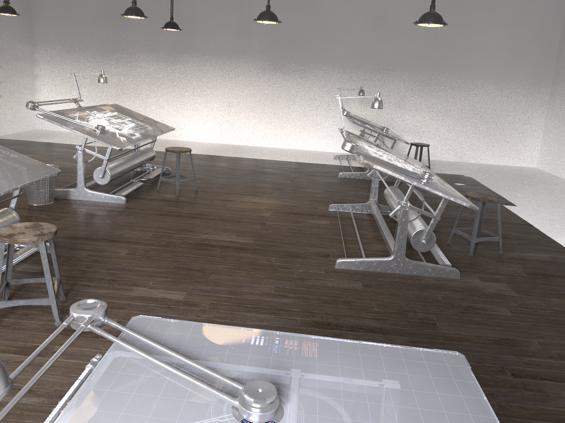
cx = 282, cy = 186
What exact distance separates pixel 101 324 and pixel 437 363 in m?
0.89

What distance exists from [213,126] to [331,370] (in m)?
9.22

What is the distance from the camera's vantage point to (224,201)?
5665 millimetres

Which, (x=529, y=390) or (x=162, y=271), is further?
(x=162, y=271)

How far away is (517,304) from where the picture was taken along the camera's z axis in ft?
11.4

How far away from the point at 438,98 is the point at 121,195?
681 cm

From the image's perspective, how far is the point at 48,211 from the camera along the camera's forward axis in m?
4.83

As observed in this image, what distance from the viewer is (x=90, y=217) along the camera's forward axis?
4724 mm

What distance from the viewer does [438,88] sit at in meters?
9.68

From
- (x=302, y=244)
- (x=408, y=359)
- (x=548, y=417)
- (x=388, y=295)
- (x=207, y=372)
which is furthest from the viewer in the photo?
(x=302, y=244)

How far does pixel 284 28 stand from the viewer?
379 inches

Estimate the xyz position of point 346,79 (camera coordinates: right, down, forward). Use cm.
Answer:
(127, -214, 975)

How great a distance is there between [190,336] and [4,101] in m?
9.59

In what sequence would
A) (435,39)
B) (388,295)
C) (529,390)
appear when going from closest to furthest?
(529,390), (388,295), (435,39)

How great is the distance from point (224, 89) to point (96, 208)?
5.43m

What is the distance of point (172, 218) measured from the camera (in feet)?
16.0

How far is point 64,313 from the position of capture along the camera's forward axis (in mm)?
2911

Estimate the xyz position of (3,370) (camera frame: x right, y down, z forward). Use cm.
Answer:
(-33, 22, 59)

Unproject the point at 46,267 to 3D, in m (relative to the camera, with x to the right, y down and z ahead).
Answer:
(-1.32, 0.45, 2.72)

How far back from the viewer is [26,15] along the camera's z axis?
968 centimetres

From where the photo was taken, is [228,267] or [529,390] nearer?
[529,390]

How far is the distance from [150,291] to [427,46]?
8038 mm
